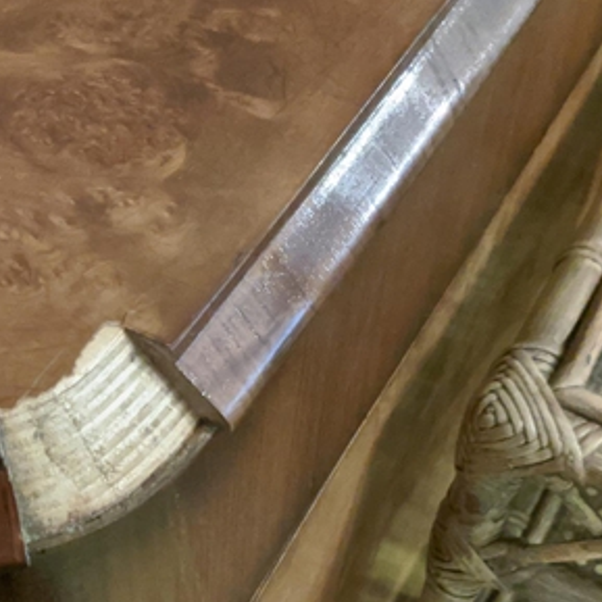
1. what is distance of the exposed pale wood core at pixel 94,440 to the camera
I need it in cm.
roughly 41.6cm
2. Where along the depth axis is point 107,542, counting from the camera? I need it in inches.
roughly 17.0in
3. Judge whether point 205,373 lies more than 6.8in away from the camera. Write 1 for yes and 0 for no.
1
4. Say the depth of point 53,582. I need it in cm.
roughly 43.3cm
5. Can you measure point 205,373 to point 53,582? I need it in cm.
roughly 6.6cm
